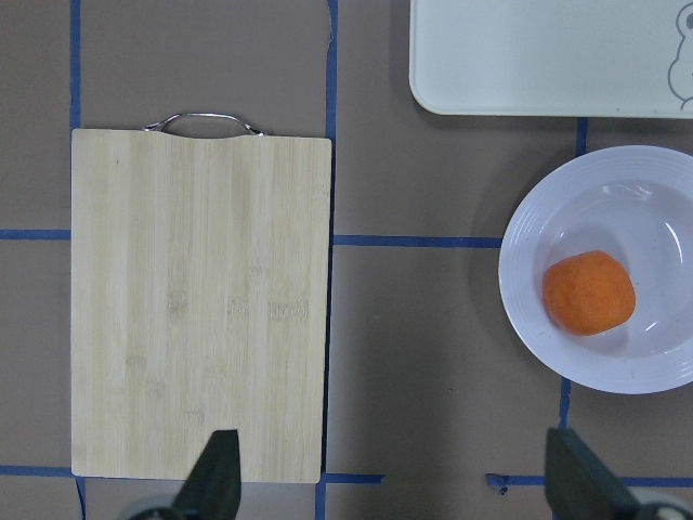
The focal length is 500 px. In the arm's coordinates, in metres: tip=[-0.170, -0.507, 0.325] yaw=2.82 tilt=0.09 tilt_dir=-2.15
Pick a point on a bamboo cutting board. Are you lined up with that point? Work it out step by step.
Bamboo cutting board: pixel (200, 235)
Going straight down, the gripper lands at: (358, 312)
Offset right in the picture ≈ -0.144 m
Offset up in the picture ≈ 0.077 m
Picture right, in the arm's axes = (cos(yaw), sin(yaw)) = (cos(2.82), sin(2.82)) = (-0.949, 0.316)
Picture up, in the arm's axes = (-sin(yaw), cos(yaw)) = (-0.316, -0.949)
Move = offset right × picture right + offset up × picture up = -0.144 × (-0.949, 0.316) + 0.077 × (-0.316, -0.949) = (0.112, -0.119) m
New position = tip + move = (-0.170, -0.507) + (0.112, -0.119) = (-0.058, -0.626) m
Length of the move = √(0.112² + (-0.119)²) = 0.163 m
Lined up (within 0.02 m)? 0.163 ≥ 0.02, so no
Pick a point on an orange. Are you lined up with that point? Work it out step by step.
Orange: pixel (588, 293)
Going straight down, the gripper lands at: (358, 312)
Offset right in the picture ≈ 0.206 m
Offset up in the picture ≈ 0.016 m
Picture right, in the arm's axes = (cos(yaw), sin(yaw)) = (cos(2.82), sin(2.82)) = (-0.949, 0.316)
Picture up, in the arm's axes = (-sin(yaw), cos(yaw)) = (-0.316, -0.949)
Move = offset right × picture right + offset up × picture up = 0.206 × (-0.949, 0.316) + 0.016 × (-0.316, -0.949) = (-0.201, 0.050) m
New position = tip + move = (-0.170, -0.507) + (-0.201, 0.050) = (-0.371, -0.457) m
Length of the move = √((-0.201)² + 0.050²) = 0.207 m
Lined up (within 0.02 m)? 0.207 ≥ 0.02, so no
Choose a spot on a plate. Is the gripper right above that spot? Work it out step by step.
Plate: pixel (619, 200)
Going straight down, the gripper lands at: (358, 312)
Offset right in the picture ≈ 0.246 m
Offset up in the picture ≈ 0.100 m
Picture right, in the arm's axes = (cos(yaw), sin(yaw)) = (cos(2.82), sin(2.82)) = (-0.949, 0.316)
Picture up, in the arm's axes = (-sin(yaw), cos(yaw)) = (-0.316, -0.949)
Move = offset right × picture right + offset up × picture up = 0.246 × (-0.949, 0.316) + 0.100 × (-0.316, -0.949) = (-0.265, -0.017) m
New position = tip + move = (-0.170, -0.507) + (-0.265, -0.017) = (-0.435, -0.524) m
Length of the move = √((-0.265)² + (-0.017)²) = 0.266 m
Lined up (within 0.02 m)? 0.266 ≥ 0.02, so no
